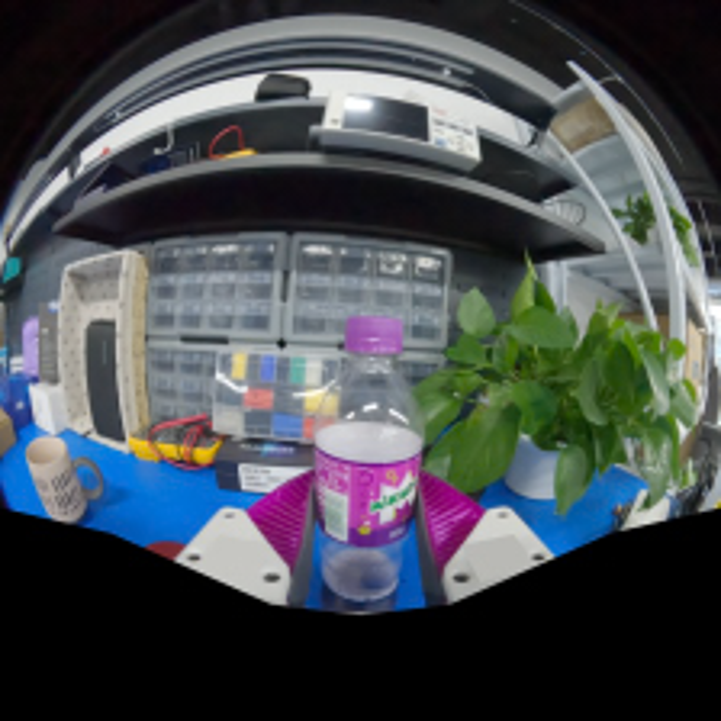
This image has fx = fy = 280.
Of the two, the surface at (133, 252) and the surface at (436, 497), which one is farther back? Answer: Farther: the surface at (133, 252)
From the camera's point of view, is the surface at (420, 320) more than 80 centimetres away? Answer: nope
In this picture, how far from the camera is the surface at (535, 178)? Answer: 48.4 centimetres or so.
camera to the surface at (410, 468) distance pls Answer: About 11.7 centimetres.
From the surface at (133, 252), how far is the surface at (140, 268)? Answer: Looks like 3.9 centimetres.
